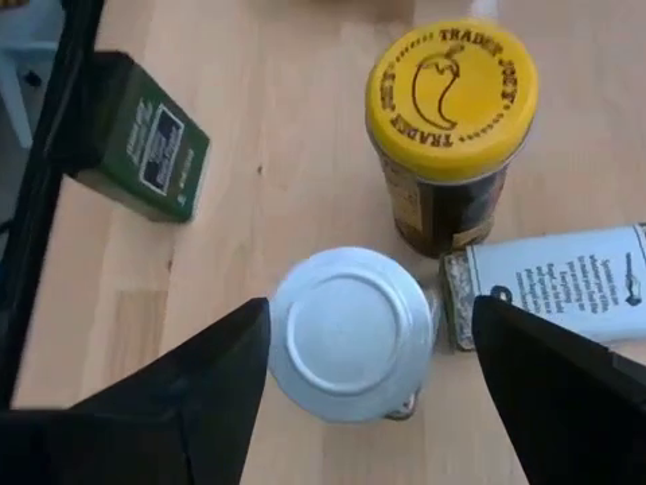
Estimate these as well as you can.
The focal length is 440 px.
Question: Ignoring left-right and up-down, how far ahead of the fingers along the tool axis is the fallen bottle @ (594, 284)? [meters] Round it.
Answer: 0.05

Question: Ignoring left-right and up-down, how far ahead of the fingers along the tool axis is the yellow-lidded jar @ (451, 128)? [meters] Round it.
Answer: 0.03

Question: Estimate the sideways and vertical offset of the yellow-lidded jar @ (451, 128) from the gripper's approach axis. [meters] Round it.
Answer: right: 0.02 / up: 0.04

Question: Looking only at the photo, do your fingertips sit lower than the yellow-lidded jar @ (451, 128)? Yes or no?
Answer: yes

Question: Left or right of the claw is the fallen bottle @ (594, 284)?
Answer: right

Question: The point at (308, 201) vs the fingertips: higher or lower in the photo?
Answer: higher

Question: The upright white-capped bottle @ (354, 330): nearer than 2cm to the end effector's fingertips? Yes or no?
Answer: yes

